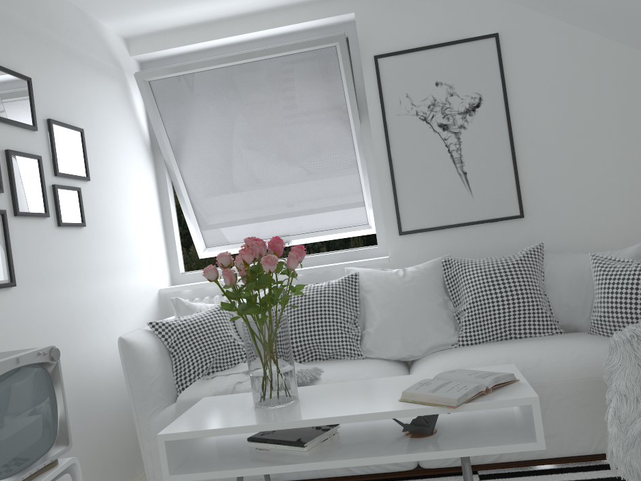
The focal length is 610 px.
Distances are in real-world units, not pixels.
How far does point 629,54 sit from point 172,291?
2.98 m

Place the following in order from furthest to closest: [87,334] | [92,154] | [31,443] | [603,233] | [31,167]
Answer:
1. [603,233]
2. [92,154]
3. [87,334]
4. [31,167]
5. [31,443]

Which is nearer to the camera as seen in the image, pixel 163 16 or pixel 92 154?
pixel 92 154

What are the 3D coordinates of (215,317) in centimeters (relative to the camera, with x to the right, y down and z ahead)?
(-54, 40, 313)

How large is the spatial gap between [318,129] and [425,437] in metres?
2.31

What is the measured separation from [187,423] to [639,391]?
141 cm

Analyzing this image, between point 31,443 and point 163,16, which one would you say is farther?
point 163,16

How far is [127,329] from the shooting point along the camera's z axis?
3285 millimetres

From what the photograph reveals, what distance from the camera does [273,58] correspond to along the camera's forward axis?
3.62 metres

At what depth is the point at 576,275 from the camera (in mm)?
2970

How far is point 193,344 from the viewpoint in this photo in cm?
298

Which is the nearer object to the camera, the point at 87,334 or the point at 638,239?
the point at 87,334

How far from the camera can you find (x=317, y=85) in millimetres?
3681

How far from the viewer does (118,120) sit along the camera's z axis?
11.6 ft

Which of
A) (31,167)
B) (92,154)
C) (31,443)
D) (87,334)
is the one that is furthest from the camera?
(92,154)

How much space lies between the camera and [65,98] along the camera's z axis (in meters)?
3.01

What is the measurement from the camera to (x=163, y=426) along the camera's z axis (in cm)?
270

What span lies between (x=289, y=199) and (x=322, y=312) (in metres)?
1.17

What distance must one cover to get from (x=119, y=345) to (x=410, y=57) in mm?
2264

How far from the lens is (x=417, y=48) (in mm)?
3551

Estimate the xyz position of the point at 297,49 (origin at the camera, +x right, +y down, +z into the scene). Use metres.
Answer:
(-0.14, -1.11, 3.55)

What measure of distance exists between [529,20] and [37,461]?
10.7ft

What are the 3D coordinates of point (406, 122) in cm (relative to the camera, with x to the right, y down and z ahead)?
(51, -70, 357)
